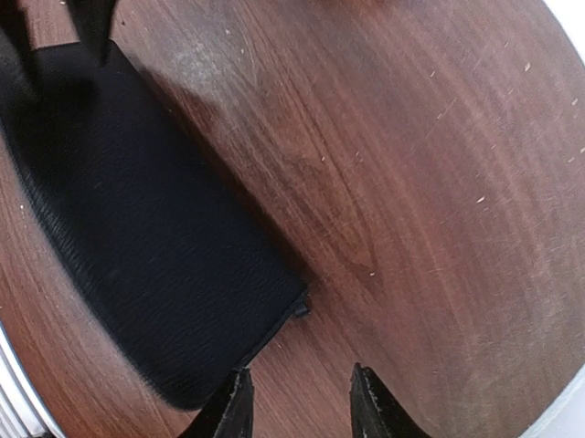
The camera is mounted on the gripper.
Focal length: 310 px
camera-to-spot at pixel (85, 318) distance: 17 centimetres
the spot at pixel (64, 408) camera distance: 16 centimetres
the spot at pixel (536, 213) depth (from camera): 22 centimetres
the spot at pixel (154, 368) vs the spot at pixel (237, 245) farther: the spot at pixel (237, 245)
